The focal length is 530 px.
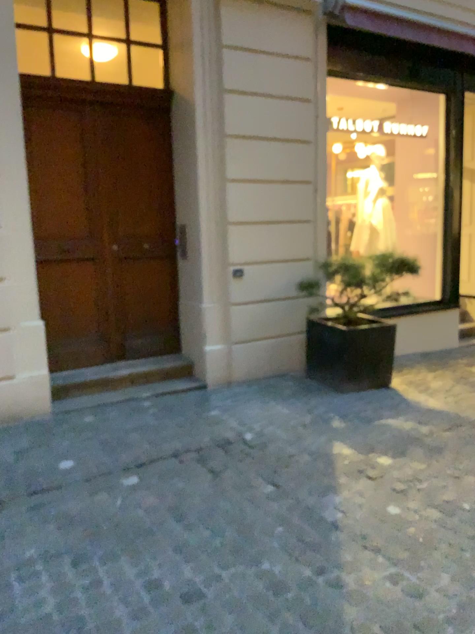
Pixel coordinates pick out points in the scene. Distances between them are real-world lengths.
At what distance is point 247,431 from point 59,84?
10.7 ft

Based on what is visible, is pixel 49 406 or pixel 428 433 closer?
pixel 428 433

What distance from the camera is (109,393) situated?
4.66 meters

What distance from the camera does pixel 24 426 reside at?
3.97m

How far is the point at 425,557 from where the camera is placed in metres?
2.19

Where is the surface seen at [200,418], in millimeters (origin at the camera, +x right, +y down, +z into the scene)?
(-281, 843, 4125)

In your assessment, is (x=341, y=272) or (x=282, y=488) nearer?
(x=282, y=488)

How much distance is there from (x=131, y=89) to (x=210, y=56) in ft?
2.53

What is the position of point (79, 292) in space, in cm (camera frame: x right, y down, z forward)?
(-143, -16, 483)

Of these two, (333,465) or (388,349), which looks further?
(388,349)

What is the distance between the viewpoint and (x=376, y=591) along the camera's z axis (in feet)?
6.47

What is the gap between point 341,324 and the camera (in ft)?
15.9

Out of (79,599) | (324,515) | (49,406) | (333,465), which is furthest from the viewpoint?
(49,406)

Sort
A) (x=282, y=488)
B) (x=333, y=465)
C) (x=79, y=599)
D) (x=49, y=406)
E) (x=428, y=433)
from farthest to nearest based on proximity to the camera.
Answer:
(x=49, y=406)
(x=428, y=433)
(x=333, y=465)
(x=282, y=488)
(x=79, y=599)

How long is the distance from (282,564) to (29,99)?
406cm

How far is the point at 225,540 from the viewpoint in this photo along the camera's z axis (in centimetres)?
237

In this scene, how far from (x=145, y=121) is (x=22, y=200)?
1.56m

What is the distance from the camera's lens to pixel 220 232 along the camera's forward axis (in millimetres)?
4867

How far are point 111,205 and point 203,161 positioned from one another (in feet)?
3.11

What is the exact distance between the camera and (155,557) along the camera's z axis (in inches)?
89.1

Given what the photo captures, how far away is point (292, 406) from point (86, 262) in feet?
7.36

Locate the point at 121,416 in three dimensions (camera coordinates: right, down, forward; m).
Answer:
(-0.90, 0.83, 4.16)

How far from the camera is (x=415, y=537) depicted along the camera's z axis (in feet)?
7.70
